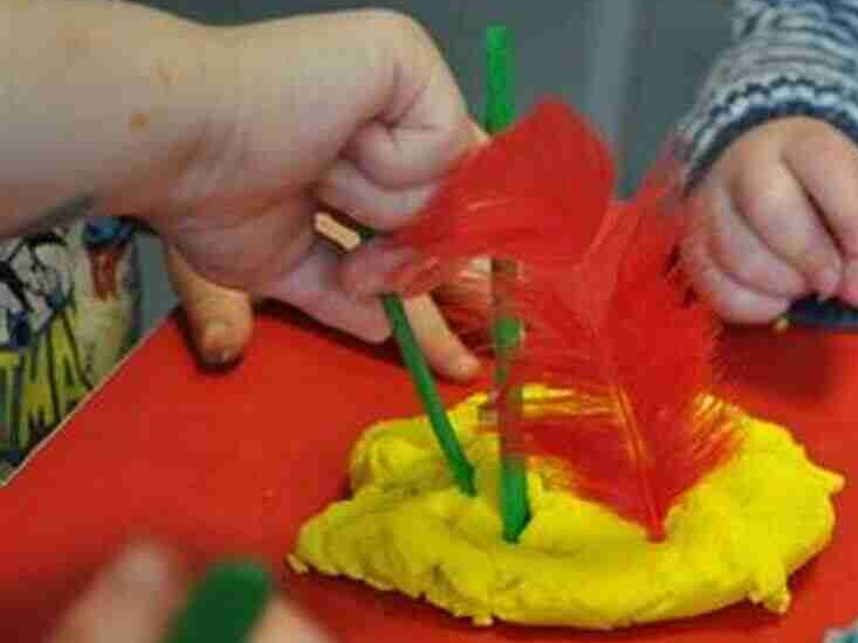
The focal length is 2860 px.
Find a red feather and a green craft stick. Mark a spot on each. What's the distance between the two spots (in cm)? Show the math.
Red feather: pixel (623, 368), depth ≈ 72.4 cm
Green craft stick: pixel (506, 276), depth ≈ 72.0 cm
Offset across the image ≈ 3.7 cm
Depth offset = 72.4 - 72.0 = 0.4 cm
Total distance = sqrt(offset across the image^2 + depth offset^2) = sqrt(3.7^2 + 0.4^2) = 3.7 cm
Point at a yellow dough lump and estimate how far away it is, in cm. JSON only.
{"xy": [569, 533], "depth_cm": 72.8}
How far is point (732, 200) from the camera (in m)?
0.869
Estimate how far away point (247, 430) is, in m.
0.777
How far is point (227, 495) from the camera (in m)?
0.750
